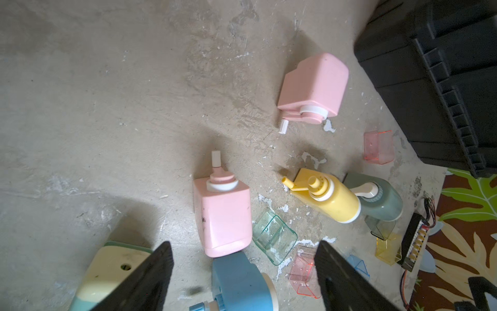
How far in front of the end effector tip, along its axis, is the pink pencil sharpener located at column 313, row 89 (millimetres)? 157 mm
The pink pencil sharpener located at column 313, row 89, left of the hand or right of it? Right
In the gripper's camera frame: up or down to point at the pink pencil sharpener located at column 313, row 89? Up
